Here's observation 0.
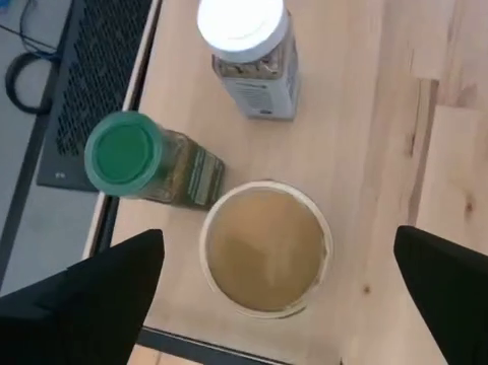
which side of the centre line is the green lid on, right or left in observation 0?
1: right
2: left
2
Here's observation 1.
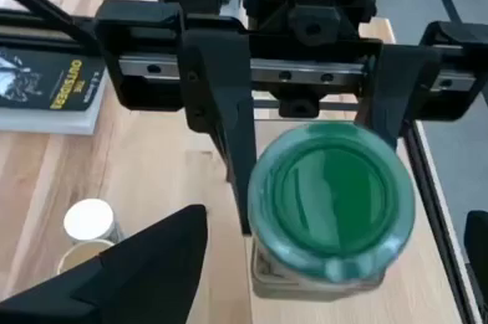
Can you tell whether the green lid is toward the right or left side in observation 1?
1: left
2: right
2
